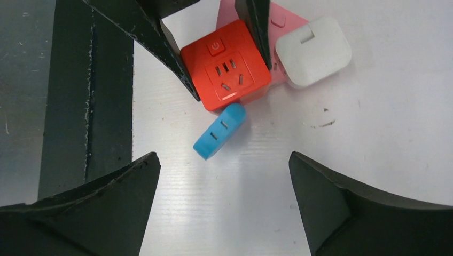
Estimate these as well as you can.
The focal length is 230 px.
Does the white plug at [313, 52] have a width below 200 mm?
Options: Yes | No
Yes
Answer right or left: where is the white plug at [313, 52] relative to the red cube socket at [230, 74] in the photo?
Options: right | left
right
Looking at the picture, is the red cube socket at [230, 74] down or up from the pink power strip at [285, 21]? Just say which.
Options: up | down
down
